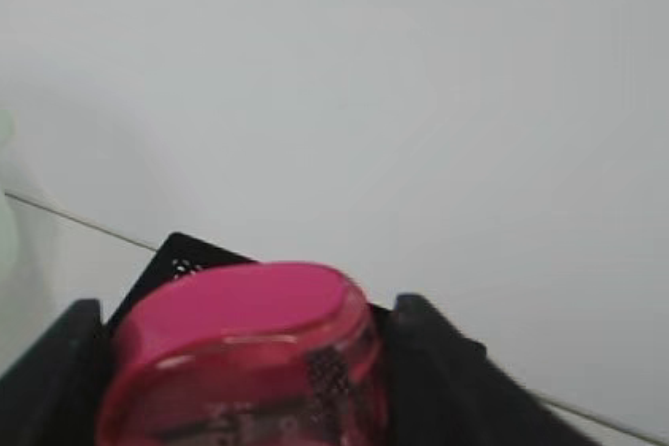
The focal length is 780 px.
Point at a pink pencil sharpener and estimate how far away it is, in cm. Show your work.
Location: (243, 394)
Opposite edges: (104, 399), (385, 399)
Apparent size = 385 - 104 = 281 px
Physical size: about 3.9 cm
Depth = focal length * physical size / apparent size = 780 * 3.9 / 281 = 10.8 cm
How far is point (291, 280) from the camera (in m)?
0.108
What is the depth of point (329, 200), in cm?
33.7
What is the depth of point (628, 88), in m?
0.395
